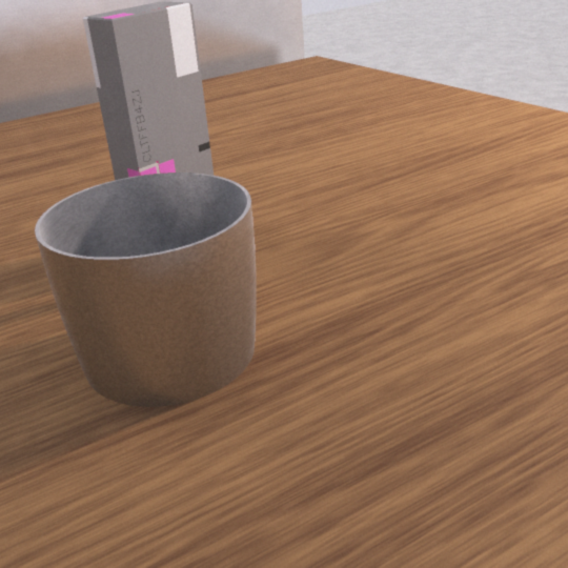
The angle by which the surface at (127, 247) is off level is 86°.
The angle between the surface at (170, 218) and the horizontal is 88°.
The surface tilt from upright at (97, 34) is 0°.
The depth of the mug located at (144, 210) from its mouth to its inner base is 0.060 metres.
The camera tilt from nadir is 61°.
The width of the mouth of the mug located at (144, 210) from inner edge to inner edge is 0.082 metres.
